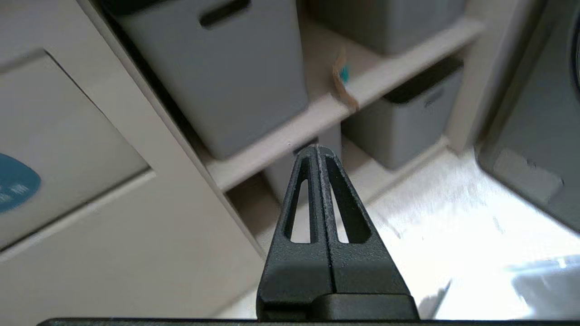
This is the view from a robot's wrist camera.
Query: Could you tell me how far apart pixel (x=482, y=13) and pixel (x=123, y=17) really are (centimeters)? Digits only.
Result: 76.4
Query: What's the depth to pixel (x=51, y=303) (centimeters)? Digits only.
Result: 50.2
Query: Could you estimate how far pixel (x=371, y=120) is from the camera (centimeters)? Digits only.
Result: 88.1
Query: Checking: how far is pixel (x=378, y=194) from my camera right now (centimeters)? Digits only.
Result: 97.1
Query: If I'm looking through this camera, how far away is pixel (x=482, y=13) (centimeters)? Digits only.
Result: 69.2
